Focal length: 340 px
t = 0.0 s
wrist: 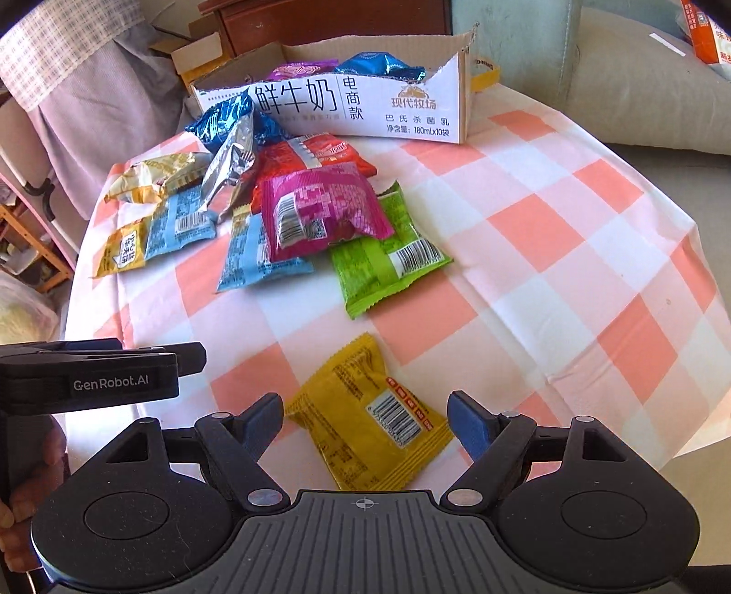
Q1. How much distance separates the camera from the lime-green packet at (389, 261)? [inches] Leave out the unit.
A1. 8

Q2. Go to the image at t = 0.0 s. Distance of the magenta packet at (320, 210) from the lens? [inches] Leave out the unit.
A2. 8

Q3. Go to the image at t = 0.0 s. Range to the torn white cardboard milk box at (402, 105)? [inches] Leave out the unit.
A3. 9

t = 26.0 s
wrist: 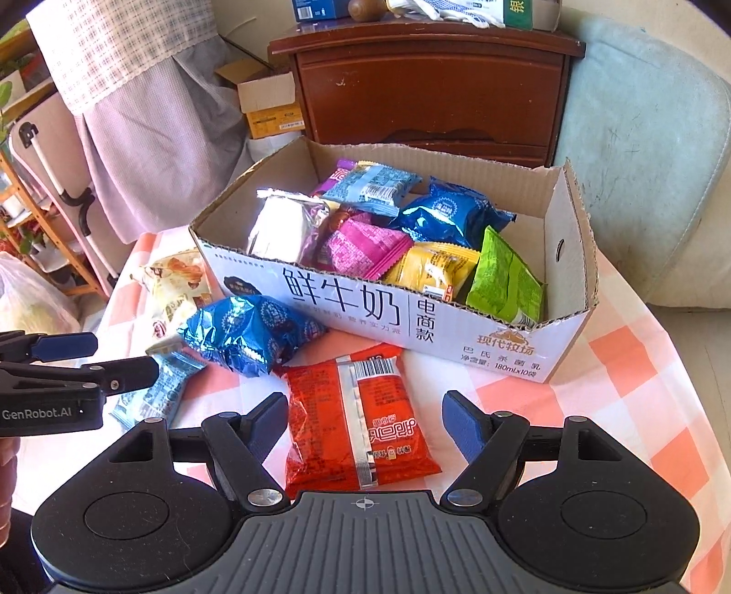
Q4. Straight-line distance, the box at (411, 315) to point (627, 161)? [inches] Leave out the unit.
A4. 15

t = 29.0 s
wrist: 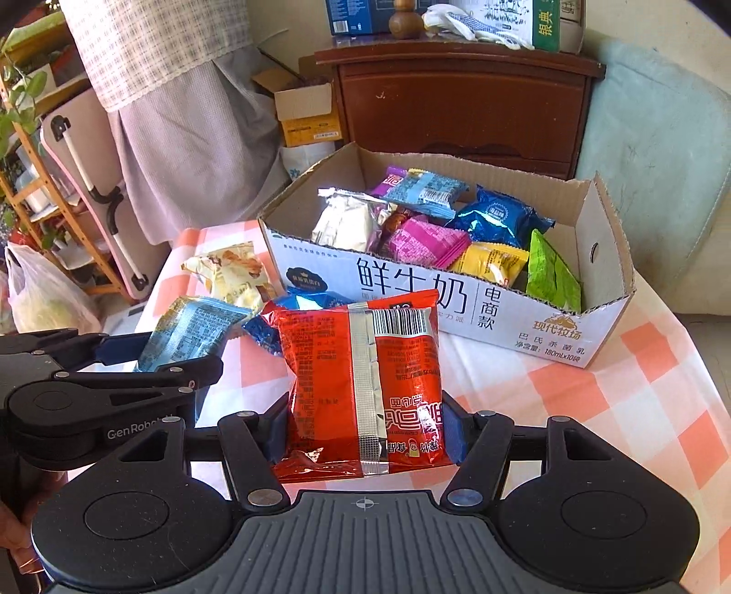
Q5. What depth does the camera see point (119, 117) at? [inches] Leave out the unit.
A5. 18

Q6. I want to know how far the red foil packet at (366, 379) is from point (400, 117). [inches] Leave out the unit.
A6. 20

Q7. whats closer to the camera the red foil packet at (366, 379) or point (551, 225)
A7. red foil packet at (366, 379)

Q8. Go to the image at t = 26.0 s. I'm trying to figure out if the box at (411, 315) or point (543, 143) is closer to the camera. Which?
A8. box at (411, 315)

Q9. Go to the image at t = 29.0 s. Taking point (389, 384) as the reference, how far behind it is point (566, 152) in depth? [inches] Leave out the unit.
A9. 15

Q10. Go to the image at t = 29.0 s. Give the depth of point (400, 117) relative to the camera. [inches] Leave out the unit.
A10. 20

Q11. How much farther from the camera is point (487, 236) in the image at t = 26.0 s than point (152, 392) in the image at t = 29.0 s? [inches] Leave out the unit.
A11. 5

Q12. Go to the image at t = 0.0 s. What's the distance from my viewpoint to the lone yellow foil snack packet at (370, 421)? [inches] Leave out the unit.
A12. 7

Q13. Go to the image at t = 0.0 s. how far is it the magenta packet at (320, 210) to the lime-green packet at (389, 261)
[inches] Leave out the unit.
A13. 2

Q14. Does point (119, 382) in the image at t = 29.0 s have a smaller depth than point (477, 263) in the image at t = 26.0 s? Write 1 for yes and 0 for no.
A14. 1

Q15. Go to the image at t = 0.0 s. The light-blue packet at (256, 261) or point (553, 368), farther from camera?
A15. light-blue packet at (256, 261)

